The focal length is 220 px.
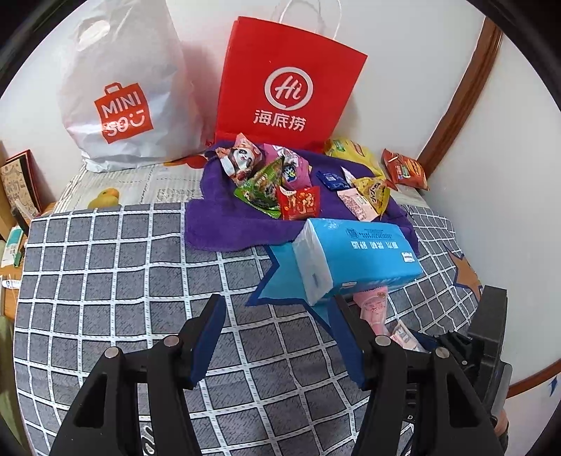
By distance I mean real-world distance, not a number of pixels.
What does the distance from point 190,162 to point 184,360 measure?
359mm

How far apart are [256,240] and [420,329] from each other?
0.27 m

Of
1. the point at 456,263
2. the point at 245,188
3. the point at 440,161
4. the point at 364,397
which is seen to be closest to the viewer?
the point at 364,397

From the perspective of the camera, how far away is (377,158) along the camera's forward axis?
0.59 metres

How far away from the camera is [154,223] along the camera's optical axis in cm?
23.7

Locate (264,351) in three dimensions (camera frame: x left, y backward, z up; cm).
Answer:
(1.1, -18.6, -10.2)

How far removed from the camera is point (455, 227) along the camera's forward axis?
0.53 metres

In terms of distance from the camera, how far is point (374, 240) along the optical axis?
0.785ft

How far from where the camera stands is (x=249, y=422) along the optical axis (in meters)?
0.14

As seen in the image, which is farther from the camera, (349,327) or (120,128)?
(120,128)

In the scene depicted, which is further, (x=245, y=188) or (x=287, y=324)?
(x=245, y=188)

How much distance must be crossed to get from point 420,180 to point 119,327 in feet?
2.58

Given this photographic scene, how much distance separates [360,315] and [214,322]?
7.64 inches

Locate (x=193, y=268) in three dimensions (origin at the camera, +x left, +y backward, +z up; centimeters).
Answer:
(9.1, -22.4, -2.7)

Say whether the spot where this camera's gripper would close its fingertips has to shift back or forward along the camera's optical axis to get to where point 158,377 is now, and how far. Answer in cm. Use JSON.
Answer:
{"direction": "back", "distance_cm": 7.7}

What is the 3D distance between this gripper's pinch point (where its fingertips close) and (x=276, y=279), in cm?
11.1

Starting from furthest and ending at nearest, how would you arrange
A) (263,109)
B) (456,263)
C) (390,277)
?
(456,263) → (263,109) → (390,277)

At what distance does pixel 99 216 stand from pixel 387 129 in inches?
27.47

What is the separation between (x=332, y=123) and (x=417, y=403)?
42.9cm

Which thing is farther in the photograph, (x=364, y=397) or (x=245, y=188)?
(x=245, y=188)

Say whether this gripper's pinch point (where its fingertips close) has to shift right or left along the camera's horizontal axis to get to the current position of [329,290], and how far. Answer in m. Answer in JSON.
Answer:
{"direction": "right", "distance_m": 0.051}

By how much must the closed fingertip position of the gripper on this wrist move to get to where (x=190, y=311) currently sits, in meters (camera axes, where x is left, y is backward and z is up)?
(0.084, -0.063, -0.032)

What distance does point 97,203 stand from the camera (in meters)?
0.23

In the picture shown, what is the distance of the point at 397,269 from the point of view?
0.737 ft

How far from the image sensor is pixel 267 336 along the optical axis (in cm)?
19.7

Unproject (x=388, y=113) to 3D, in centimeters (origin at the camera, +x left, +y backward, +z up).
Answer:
(-31.2, -46.2, 36.5)

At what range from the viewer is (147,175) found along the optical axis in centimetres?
29.7
